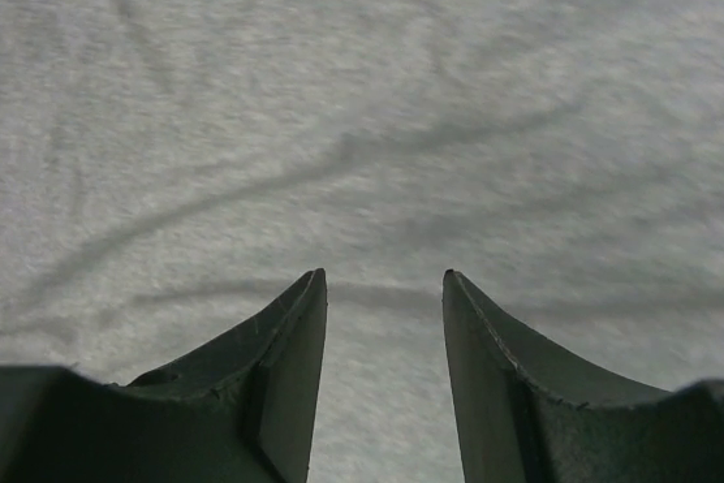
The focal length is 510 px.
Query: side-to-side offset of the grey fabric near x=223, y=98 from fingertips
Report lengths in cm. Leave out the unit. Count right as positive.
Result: -7.8
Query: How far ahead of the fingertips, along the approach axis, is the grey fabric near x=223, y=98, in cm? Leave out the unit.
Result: 12.0
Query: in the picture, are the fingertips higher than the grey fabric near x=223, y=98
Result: no
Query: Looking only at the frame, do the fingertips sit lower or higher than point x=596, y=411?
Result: higher
